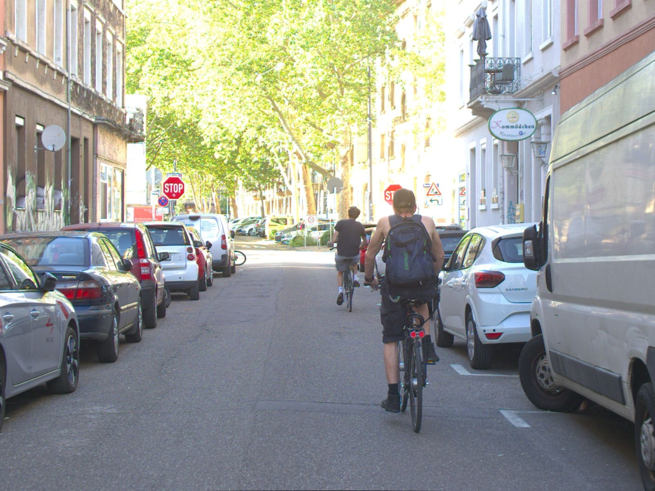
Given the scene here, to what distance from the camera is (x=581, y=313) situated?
32.4 feet

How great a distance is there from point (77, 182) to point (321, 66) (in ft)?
115

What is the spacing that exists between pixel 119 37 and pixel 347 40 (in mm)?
27894

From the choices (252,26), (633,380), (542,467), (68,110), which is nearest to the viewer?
(633,380)

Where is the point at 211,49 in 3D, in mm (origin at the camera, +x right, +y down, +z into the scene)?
(-6315, -10557, 75839)

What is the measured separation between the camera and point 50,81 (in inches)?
1322

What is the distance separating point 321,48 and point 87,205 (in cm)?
3211

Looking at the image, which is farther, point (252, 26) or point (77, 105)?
point (252, 26)

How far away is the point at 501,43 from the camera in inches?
1618

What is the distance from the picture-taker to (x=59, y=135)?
33382 mm

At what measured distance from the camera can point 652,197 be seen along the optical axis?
291 inches

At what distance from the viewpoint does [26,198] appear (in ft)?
101

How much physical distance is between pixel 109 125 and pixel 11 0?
550 inches

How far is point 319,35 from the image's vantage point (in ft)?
231

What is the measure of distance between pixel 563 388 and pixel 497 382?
2.31m

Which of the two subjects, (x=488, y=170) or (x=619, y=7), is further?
(x=488, y=170)

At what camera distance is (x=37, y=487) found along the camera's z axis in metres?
8.33

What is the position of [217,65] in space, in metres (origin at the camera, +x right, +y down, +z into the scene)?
(-5.96, -9.66, 75.71)

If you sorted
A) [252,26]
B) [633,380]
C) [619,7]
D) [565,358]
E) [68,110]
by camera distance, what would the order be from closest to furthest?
[633,380]
[565,358]
[619,7]
[68,110]
[252,26]

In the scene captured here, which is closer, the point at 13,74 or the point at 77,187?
the point at 13,74

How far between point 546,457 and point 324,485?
2015 millimetres

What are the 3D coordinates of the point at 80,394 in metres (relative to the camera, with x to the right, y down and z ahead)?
(-2.19, 1.31, 12.45)

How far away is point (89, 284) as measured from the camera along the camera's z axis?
14.3m
